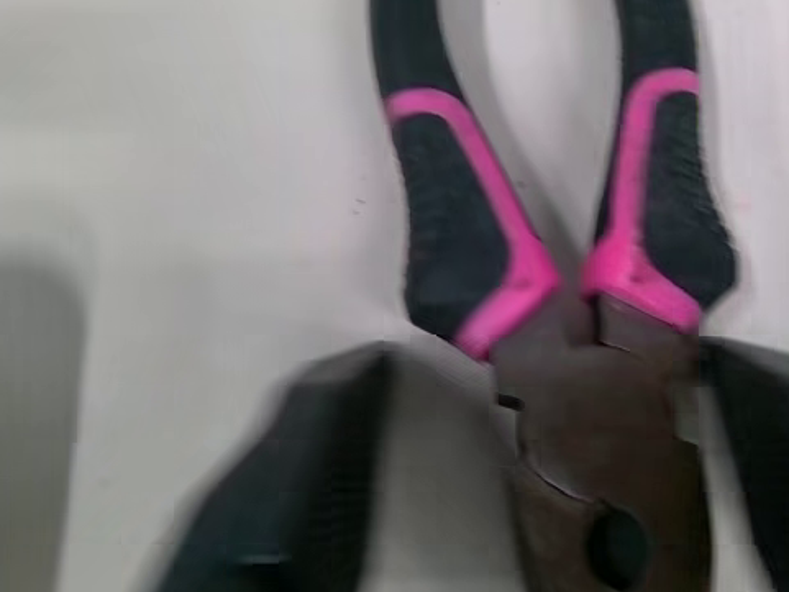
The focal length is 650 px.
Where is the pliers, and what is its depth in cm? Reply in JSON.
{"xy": [604, 481], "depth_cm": 8.3}
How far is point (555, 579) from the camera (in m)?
0.080
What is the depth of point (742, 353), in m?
0.095
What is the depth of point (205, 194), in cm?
10.6
